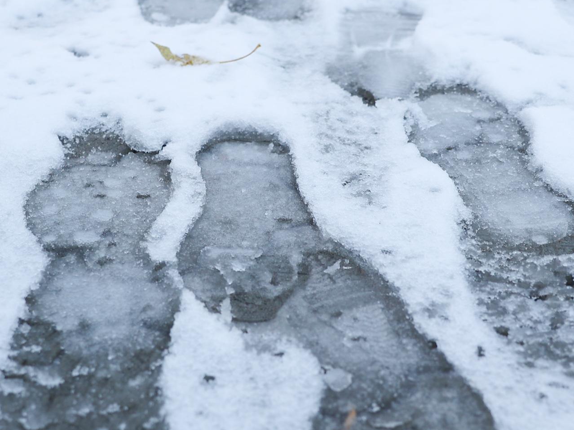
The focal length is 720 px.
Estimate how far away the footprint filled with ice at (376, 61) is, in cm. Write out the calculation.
Endpoints: (326, 70), (424, 70)
Real size ~ 29.1 cm
Apparent size = 424 - 326 = 98 px
Depth = focal length * real size / apparent size = 720 * 29.1 / 98 = 213.8 cm
